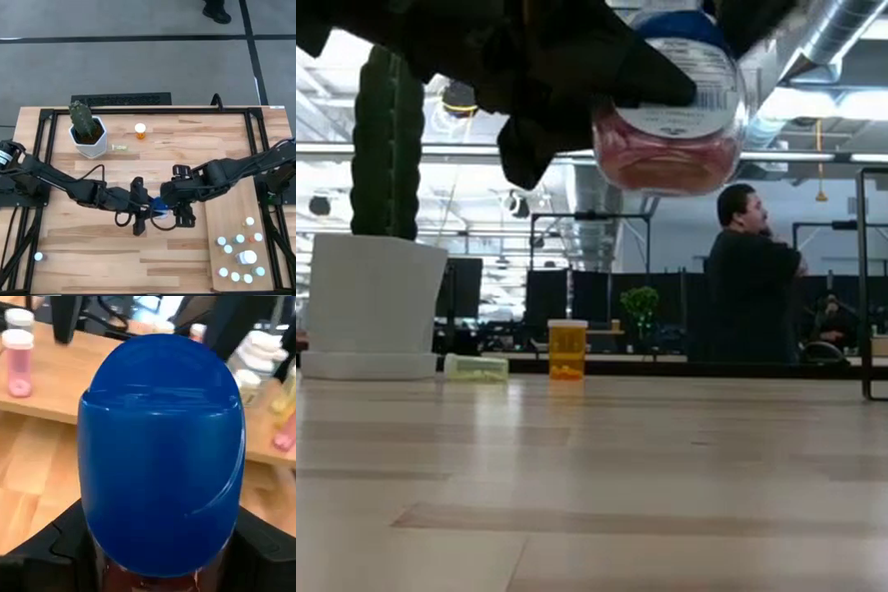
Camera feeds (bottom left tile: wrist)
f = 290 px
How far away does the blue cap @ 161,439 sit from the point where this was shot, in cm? 5.7 cm
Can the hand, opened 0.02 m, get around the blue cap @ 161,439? no
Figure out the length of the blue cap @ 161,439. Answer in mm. 60 mm
